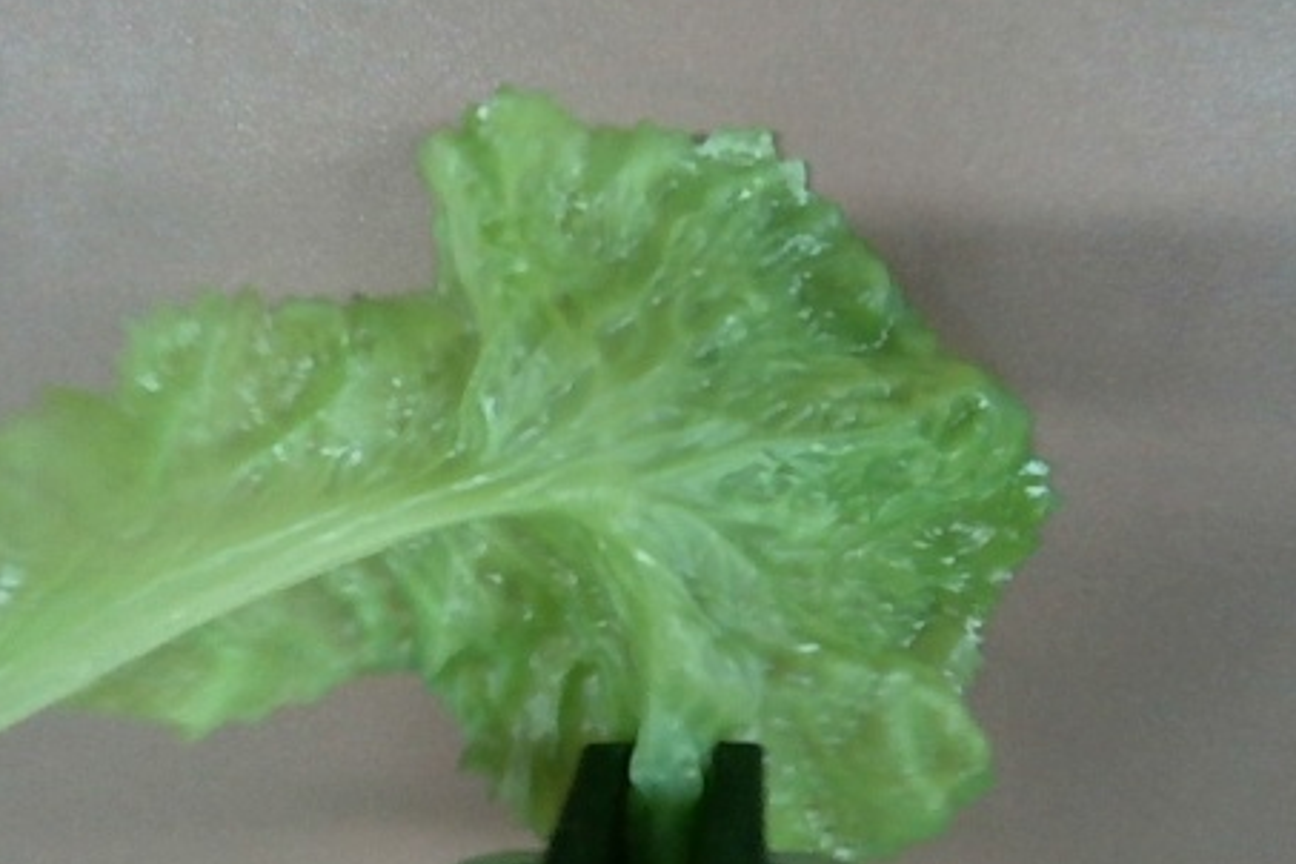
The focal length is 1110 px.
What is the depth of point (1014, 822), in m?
0.20
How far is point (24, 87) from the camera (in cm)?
16.6
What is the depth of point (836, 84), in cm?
17.2
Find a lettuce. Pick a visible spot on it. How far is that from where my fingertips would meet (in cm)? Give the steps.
Where the fingertips would meet: at (669, 852), depth ≈ 16.4 cm
Lettuce: at (656, 484), depth ≈ 14.2 cm
Forward = object depth − fingertip depth = 14.2 − 16.4 = -2.2 cm
Right of the fingertips ≈ 0.0 cm
Down from the fingertips ≈ -5.6 cm
Straight-line distance = √(forward² + right² + down²) = √((-2.2)² + 0.0² + (-5.6)²) = 6.0 cm
